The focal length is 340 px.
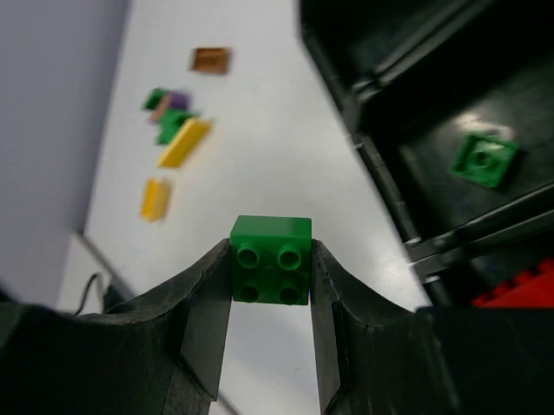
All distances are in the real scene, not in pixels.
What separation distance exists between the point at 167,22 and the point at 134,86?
4.97 inches

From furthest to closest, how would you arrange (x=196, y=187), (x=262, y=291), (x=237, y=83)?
1. (x=196, y=187)
2. (x=237, y=83)
3. (x=262, y=291)

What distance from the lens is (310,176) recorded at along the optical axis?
357 millimetres

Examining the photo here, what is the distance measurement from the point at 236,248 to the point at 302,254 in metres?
0.027

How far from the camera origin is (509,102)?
0.244m

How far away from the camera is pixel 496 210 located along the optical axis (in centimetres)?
18.6

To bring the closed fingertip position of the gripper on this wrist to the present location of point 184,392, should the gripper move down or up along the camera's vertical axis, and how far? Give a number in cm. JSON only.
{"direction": "down", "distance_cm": 2.5}

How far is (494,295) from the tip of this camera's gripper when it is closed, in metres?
0.172

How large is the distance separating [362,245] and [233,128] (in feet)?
0.733

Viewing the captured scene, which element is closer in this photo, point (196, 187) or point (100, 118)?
point (196, 187)

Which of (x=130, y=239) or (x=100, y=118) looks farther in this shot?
(x=100, y=118)

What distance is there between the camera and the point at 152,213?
51.0cm

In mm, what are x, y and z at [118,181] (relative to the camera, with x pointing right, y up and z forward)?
(-304, 46, 621)

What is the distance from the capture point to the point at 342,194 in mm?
333

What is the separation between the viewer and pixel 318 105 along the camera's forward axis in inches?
13.83

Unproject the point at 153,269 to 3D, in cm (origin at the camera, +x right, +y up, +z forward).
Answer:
(-20.9, -10.2, 54.4)

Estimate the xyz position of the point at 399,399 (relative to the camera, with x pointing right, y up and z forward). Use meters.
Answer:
(0.014, -0.024, 0.041)

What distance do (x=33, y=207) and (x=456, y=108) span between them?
0.747m

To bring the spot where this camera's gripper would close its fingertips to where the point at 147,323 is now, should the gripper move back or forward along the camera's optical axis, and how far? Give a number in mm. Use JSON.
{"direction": "back", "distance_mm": 92}

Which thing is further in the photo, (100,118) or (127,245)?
(100,118)

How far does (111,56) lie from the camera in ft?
2.144

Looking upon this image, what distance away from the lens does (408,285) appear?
0.292m

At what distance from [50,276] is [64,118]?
349mm

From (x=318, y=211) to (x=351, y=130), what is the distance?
10.2 cm

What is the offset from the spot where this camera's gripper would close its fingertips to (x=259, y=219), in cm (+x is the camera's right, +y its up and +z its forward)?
(-0.6, 1.3, 0.2)

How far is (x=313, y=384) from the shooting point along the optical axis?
35.1 cm

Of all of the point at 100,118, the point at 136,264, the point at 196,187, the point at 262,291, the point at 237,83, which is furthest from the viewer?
the point at 100,118
